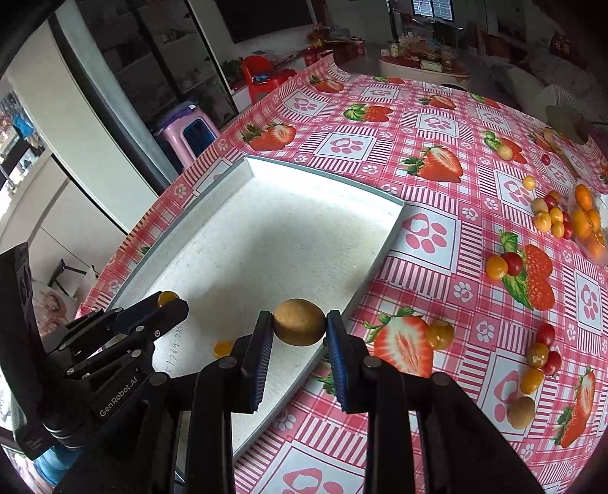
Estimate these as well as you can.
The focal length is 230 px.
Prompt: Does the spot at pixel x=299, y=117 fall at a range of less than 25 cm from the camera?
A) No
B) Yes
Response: A

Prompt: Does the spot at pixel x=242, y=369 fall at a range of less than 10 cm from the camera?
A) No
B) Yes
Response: B

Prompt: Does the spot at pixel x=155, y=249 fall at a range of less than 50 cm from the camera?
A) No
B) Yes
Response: B

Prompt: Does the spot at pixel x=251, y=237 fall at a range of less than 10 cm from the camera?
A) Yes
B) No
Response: B

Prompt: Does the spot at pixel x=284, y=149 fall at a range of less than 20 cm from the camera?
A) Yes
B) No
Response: B

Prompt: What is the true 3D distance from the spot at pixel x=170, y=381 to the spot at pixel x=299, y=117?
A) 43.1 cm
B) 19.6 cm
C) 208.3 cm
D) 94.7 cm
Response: A

